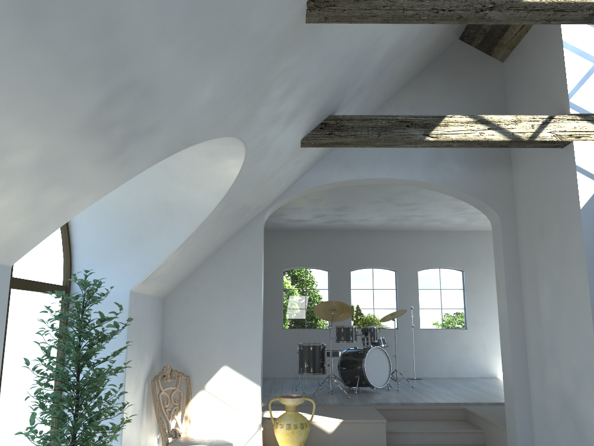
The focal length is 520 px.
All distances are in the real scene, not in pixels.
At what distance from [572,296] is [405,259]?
6259mm

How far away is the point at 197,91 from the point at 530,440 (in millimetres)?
4840

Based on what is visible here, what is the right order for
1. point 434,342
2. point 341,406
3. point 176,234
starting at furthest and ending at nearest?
point 434,342
point 341,406
point 176,234

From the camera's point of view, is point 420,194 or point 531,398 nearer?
point 531,398

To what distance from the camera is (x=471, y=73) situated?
601 centimetres

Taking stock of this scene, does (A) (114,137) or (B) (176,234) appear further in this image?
(B) (176,234)

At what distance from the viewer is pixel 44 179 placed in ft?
7.00

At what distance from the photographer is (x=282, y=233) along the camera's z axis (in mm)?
10877

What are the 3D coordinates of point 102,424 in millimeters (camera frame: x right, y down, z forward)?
(-1540, 1589, 4150)

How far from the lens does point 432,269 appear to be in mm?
10860

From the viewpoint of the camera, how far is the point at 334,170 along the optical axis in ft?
19.0

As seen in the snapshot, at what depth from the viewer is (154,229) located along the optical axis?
14.2 ft

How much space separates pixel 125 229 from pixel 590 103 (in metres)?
4.13

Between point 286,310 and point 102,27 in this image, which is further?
point 286,310

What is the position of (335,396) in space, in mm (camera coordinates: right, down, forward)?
(564, 2522, 7637)

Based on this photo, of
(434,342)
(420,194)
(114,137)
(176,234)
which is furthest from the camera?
(434,342)

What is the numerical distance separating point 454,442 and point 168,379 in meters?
3.45

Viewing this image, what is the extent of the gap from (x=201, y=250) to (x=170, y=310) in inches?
34.4

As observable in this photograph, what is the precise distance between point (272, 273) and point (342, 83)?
6.99 m

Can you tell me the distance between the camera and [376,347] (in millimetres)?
8258

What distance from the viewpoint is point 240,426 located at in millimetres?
5268

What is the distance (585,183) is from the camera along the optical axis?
4.45 m

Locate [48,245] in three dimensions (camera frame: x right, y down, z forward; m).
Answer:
(-1.90, 0.17, 4.01)
